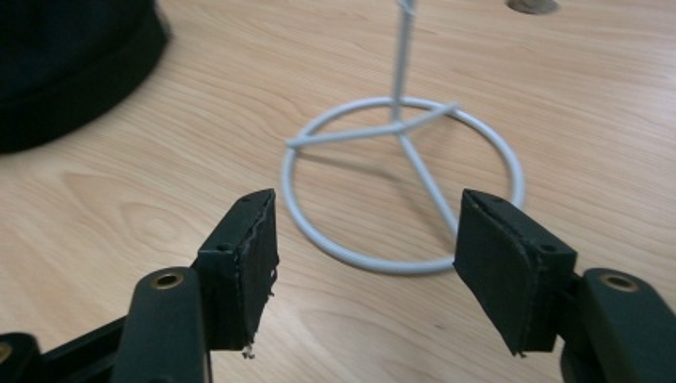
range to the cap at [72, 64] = 9.2 inches
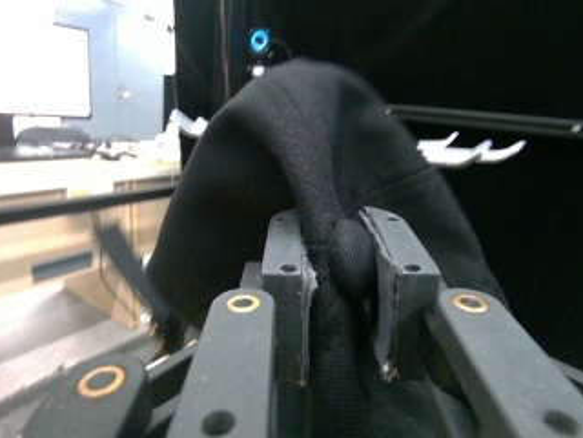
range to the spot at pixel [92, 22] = 154.8 inches
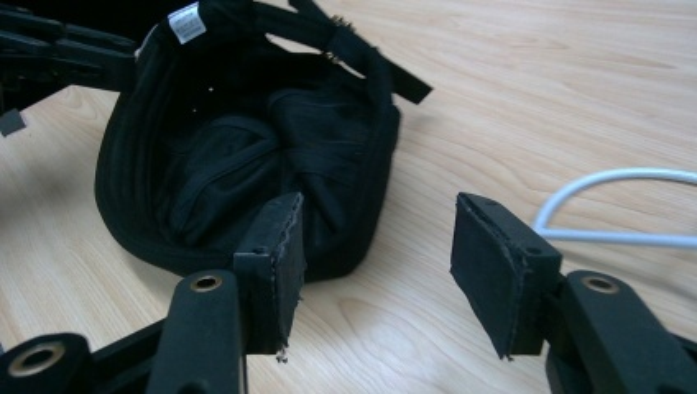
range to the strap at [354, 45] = 8.2 inches
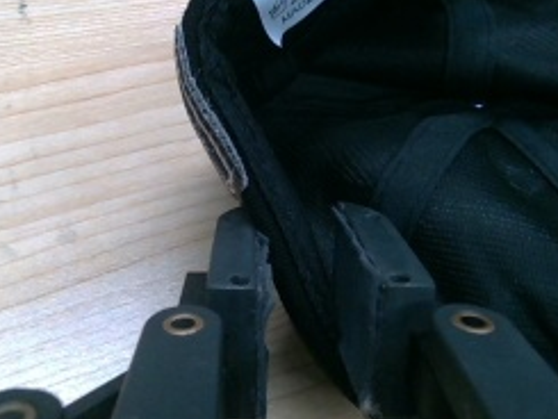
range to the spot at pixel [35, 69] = 6.5 inches
